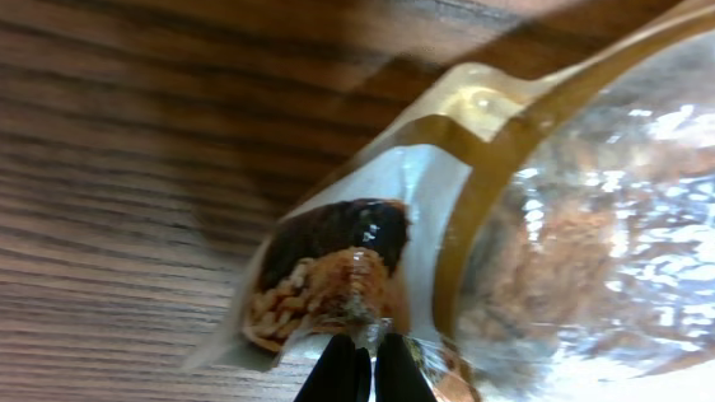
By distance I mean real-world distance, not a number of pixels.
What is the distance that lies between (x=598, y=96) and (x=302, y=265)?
0.193 feet

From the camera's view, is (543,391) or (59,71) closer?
(59,71)

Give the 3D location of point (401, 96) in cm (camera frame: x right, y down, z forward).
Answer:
(0.7, -1.8, 7.0)

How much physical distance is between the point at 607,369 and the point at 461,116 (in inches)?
2.73

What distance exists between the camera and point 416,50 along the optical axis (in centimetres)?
6.6

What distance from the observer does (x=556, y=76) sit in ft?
0.227

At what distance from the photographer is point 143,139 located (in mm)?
70

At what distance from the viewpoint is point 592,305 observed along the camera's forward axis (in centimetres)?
8.4

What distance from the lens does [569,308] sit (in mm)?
84

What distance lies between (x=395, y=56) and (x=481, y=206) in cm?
3.0

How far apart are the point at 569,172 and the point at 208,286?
0.074m

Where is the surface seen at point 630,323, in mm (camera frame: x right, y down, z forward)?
(58, 26, 87)

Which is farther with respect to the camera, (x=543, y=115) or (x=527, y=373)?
(x=527, y=373)

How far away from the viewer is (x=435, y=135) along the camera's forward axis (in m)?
0.071

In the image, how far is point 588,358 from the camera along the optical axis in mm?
90

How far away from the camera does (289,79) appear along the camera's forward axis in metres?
0.067

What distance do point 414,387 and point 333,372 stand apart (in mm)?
14

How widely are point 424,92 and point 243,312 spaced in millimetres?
56

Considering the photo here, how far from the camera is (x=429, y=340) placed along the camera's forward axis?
0.086m

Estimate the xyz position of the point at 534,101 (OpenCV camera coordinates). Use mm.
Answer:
(30, -17, 69)
